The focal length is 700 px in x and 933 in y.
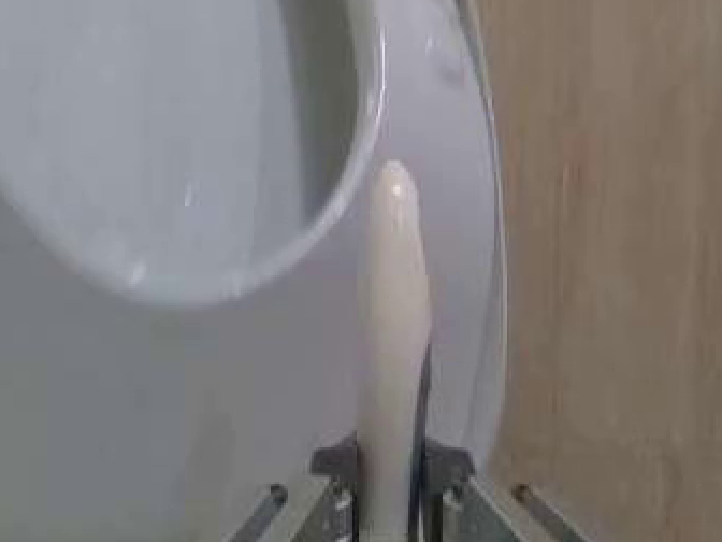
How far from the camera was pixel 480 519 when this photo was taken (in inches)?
6.31

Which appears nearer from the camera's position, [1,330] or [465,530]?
[465,530]

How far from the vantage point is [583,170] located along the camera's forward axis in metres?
0.688

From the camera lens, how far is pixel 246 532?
0.149 metres

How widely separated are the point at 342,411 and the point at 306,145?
0.107 meters

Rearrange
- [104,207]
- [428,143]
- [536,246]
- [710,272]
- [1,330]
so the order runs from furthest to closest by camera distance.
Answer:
1. [536,246]
2. [710,272]
3. [428,143]
4. [104,207]
5. [1,330]

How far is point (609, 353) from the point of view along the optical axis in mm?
640

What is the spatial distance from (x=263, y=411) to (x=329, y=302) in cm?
4.7

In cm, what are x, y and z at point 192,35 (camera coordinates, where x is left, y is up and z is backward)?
(8.3, 8.7, -33.9)

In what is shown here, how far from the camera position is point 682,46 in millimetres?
633

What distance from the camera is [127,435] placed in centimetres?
24.2

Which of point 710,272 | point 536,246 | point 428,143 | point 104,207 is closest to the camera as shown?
point 104,207

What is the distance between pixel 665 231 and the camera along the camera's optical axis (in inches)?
24.36

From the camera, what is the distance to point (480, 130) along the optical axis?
368mm

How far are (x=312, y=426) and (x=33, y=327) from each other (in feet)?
0.412

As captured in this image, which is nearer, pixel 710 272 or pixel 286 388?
pixel 286 388

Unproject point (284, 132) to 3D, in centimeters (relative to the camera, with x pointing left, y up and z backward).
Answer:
(4.0, 5.3, -35.5)

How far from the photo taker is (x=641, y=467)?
0.605m

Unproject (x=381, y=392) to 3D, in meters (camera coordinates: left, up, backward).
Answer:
(-0.005, -0.024, -0.186)

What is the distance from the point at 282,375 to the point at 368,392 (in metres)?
0.108

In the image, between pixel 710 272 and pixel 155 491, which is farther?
pixel 710 272

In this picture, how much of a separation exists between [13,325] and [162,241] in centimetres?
9.5

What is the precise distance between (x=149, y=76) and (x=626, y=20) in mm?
521
